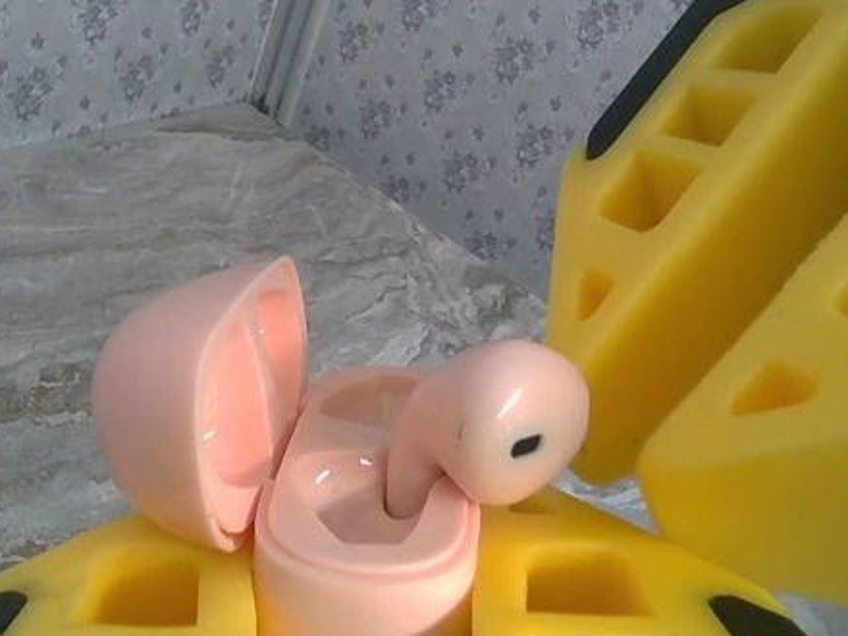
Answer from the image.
### Does the pink earbud fit in 40mm of space side to side?
Yes.

### Taking depth into account, what's the distance between the charging case at pixel (363,559) and the pink earbud at pixel (498,424)?
Approx. 16mm.

### Looking at this photo, what's the depth of the pink earbud?
Approx. 66mm.

